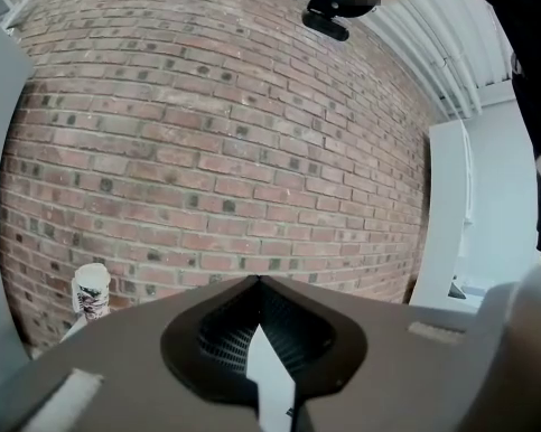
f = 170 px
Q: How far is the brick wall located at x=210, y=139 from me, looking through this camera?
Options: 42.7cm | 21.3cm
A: 42.7cm
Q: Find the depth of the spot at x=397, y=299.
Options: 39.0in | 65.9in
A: 39.0in
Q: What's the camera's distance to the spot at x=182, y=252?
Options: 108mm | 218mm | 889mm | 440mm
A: 440mm
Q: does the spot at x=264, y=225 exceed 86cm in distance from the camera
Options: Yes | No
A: No
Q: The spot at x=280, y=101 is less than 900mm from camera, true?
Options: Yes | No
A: Yes
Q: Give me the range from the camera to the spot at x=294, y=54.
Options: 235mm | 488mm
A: 488mm
